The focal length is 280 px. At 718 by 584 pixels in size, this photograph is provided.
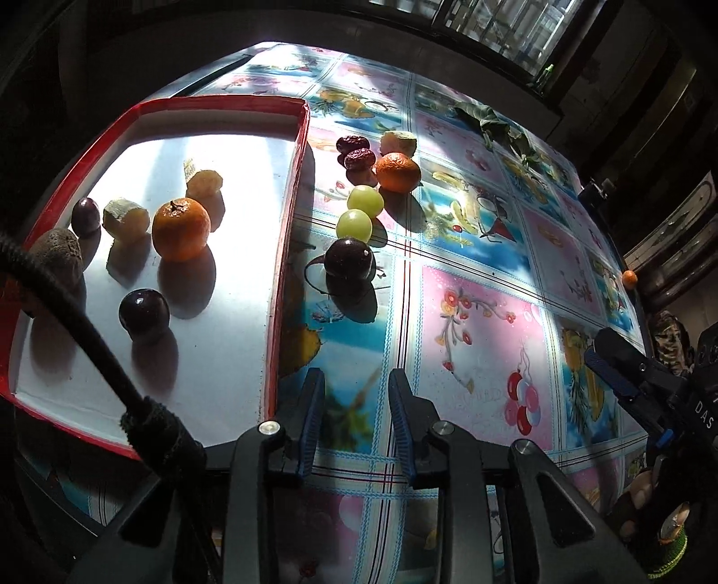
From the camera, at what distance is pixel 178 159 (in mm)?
178

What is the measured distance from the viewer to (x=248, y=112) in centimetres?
21.1

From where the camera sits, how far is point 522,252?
24.1cm

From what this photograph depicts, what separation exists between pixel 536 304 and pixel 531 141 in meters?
0.491

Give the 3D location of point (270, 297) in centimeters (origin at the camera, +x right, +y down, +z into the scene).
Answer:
(-4.7, -0.4, 14.6)

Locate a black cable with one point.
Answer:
(67, 306)

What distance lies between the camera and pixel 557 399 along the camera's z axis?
6.76 inches

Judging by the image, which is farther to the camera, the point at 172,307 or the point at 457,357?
the point at 457,357

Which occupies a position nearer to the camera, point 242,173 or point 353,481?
point 353,481

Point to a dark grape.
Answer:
(85, 216)

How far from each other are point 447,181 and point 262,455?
0.929 ft

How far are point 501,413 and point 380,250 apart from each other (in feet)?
0.455

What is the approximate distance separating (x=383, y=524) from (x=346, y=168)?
9.95 inches

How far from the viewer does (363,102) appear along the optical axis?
0.311 meters

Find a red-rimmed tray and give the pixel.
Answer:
(287, 211)

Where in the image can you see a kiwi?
(59, 254)

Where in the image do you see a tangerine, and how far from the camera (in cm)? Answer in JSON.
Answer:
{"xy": [180, 229], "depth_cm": 12.3}

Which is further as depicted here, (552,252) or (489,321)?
(552,252)

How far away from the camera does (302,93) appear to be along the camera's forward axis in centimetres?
28.8

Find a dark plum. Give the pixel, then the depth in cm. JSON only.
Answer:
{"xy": [144, 310], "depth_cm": 10.2}

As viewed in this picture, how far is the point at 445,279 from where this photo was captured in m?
0.192

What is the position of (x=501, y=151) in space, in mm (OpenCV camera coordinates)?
(247, -259, 372)

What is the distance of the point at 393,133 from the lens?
22.4 cm
